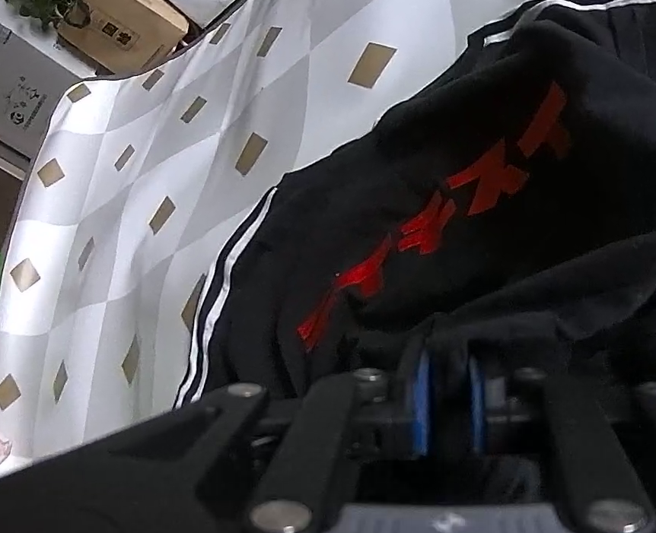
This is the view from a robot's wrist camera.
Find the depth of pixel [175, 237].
Pixel [175, 237] is at a depth of 23.9 inches.
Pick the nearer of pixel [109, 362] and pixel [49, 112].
Between pixel [109, 362] and pixel [49, 112], the one closer to the camera is pixel [109, 362].
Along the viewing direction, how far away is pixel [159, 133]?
The distance between the lens and pixel [159, 133] is 32.1 inches.
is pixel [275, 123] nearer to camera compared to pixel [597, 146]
No.
